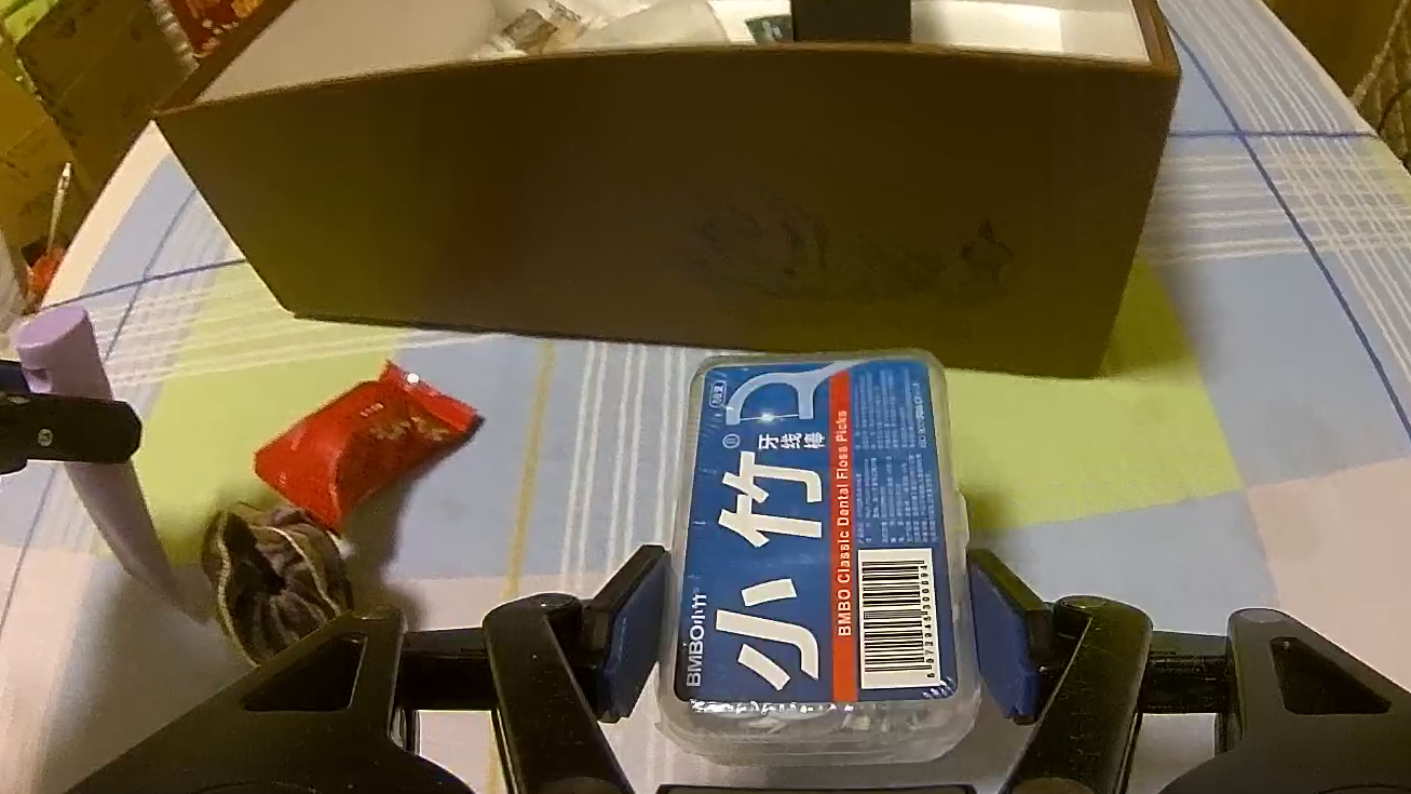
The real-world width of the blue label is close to 4.3 centimeters.
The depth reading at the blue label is 13.1 centimeters.
